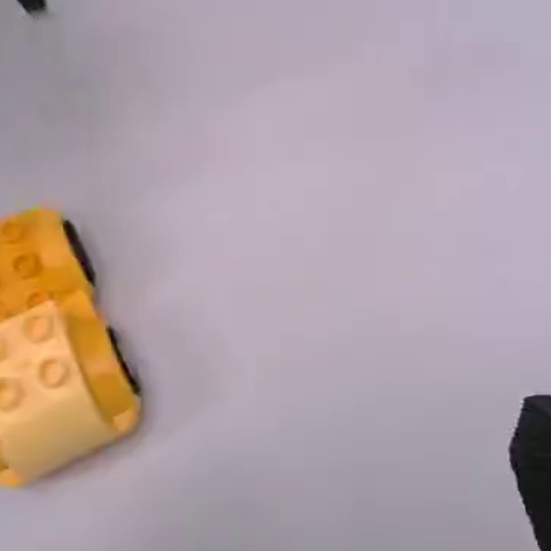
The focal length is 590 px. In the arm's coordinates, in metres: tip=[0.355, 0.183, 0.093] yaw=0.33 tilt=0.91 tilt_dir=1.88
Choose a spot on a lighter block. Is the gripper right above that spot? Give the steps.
Lighter block: at (38, 382)
Spot straight below the gripper: (234, 474)
Offset right in the picture: about -0.062 m
Offset up in the picture: about 0.025 m
Picture right, in the arm's axes = (cos(yaw), sin(yaw)) = (cos(0.33), sin(0.33)) = (0.946, 0.324)
Picture up, in the arm's axes = (-sin(yaw), cos(yaw)) = (-0.324, 0.946)
Move = offset right * picture right + offset up * picture up = -0.062 * (0.946, 0.324) + 0.025 * (-0.324, 0.946) = (-0.067, 0.004) m
Target = tip + move = (0.355, 0.183) + (-0.067, 0.004) = (0.288, 0.187) m
Distance to move = sqrt((-0.067)^2 + 0.004^2) = 0.067 m
Lined up (within 0.02 m)? 0.067 >= 0.02, so no
